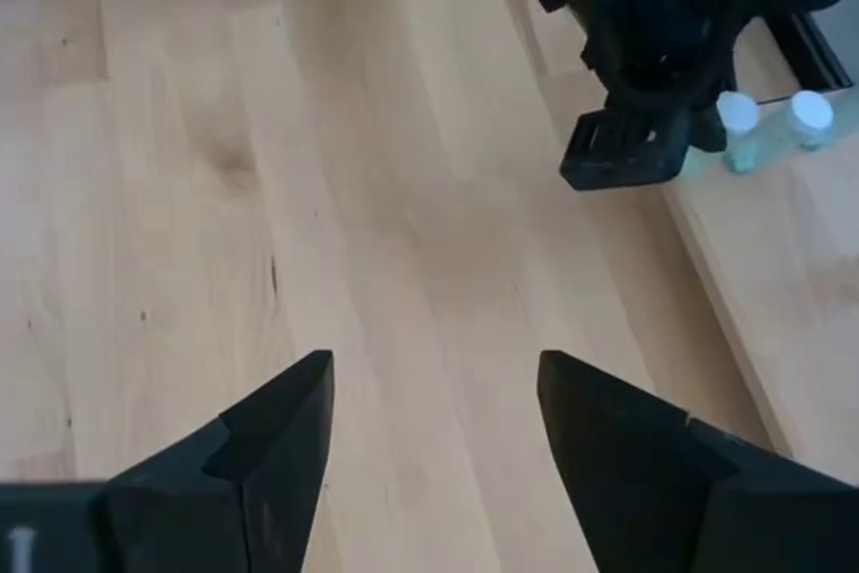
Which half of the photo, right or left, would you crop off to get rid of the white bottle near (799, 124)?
right
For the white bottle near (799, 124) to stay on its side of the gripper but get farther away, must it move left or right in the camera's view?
right
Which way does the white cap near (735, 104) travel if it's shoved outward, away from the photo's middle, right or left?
right
